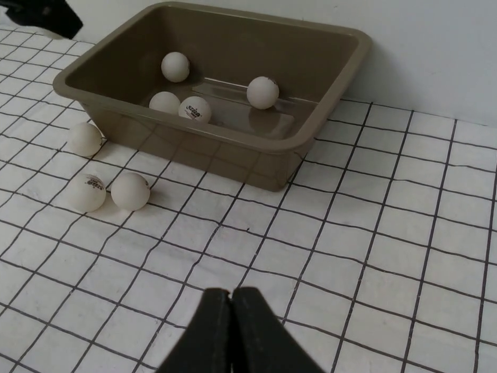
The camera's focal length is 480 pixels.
<question>check: width of the ball seen at (261, 90) < 9 centimeters?</question>
<answer>yes</answer>
<question>Tell me which of the grid cloth seen at (24, 290) and the bin seen at (240, 45) is more distant from the lens.</question>
<answer>the bin</answer>
<question>what's the real distance the grid cloth seen at (24, 290) to the ball seen at (261, 90)
Report lengths in cm.</question>
<answer>35.7 centimeters</answer>
